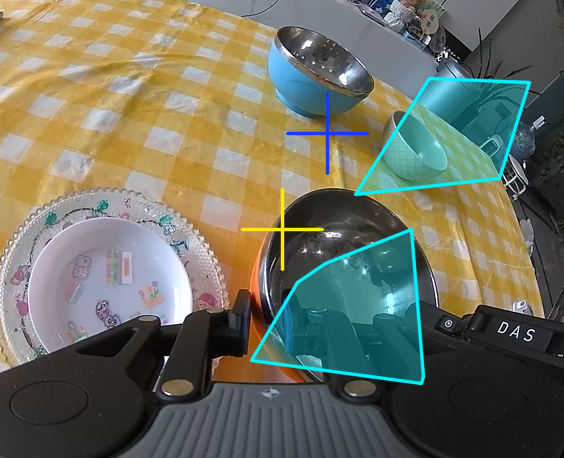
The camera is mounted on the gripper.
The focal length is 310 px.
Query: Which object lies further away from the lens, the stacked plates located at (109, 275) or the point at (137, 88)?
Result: the point at (137, 88)
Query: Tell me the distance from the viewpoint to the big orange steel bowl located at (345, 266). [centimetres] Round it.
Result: 20 cm
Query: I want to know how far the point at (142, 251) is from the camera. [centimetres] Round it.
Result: 17 cm
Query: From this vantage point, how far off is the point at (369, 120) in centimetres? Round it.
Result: 41 cm
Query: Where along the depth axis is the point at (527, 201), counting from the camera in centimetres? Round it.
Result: 200 cm
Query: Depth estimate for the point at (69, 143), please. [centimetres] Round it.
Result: 20 cm
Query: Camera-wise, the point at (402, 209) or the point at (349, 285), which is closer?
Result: the point at (349, 285)
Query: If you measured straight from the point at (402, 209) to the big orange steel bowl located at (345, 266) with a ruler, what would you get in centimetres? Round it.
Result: 18 cm
